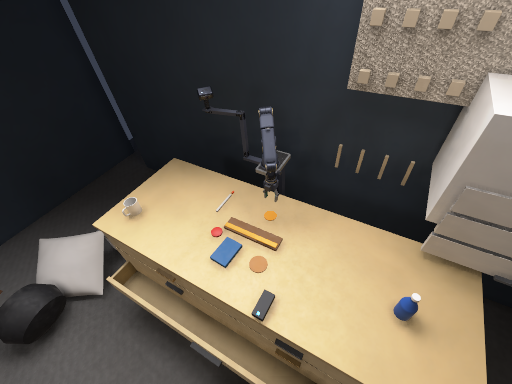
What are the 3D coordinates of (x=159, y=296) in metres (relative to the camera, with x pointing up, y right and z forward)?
(-0.773, -0.714, 1.858)

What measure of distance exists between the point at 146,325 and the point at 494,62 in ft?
8.55

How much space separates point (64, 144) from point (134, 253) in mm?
2126

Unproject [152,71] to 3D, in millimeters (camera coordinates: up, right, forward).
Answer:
(1053, -904, 2193)

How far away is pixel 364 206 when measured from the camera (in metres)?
1.98

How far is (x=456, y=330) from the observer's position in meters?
1.08

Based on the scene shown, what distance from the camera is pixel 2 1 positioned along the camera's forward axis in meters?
2.13

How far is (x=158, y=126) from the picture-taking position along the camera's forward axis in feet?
8.81

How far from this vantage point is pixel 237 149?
2.30 meters

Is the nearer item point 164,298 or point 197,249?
point 197,249

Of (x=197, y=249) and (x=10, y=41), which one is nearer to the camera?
(x=197, y=249)

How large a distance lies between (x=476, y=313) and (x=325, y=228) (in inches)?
29.96

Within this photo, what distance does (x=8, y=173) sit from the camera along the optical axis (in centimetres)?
252.3

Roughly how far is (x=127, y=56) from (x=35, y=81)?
3.537 feet

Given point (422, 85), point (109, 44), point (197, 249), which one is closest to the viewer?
point (422, 85)

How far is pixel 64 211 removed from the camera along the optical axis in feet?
9.68

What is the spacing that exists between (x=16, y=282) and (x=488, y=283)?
13.076 feet

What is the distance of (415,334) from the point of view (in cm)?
108.5

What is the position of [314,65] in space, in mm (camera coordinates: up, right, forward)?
(747, 346, 1483)

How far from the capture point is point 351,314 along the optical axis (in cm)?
115.8

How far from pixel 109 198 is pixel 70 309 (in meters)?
1.32

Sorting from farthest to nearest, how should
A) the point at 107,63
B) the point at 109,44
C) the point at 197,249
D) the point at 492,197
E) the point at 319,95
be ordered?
the point at 107,63 > the point at 109,44 > the point at 319,95 > the point at 197,249 > the point at 492,197

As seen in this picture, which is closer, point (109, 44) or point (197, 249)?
point (197, 249)
